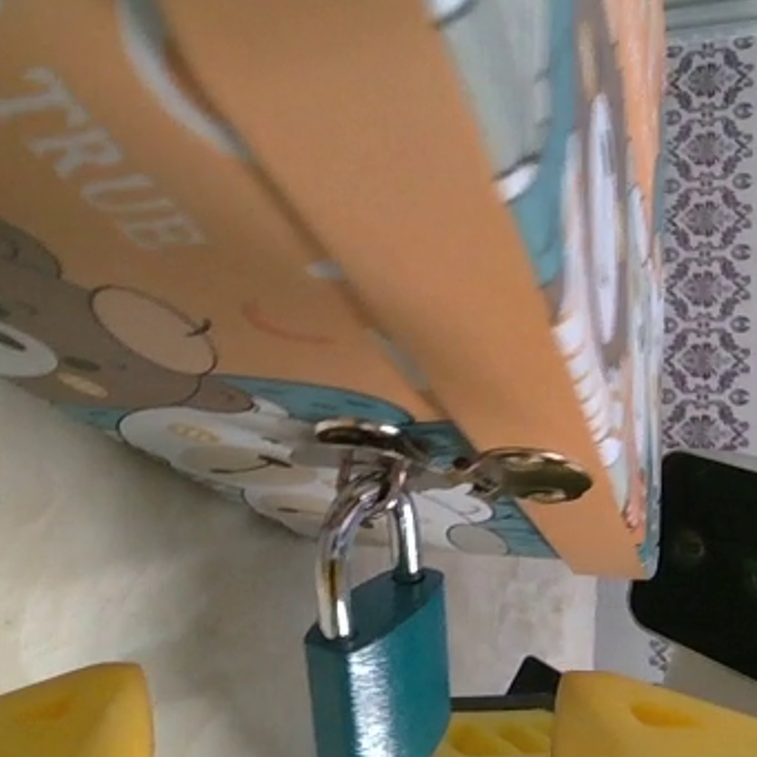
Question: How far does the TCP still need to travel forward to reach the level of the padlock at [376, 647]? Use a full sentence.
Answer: Projected onto the approach axis, the distance from the fingertips to the padlock at [376, 647] comes to 18 mm.

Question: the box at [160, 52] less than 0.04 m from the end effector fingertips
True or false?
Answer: false

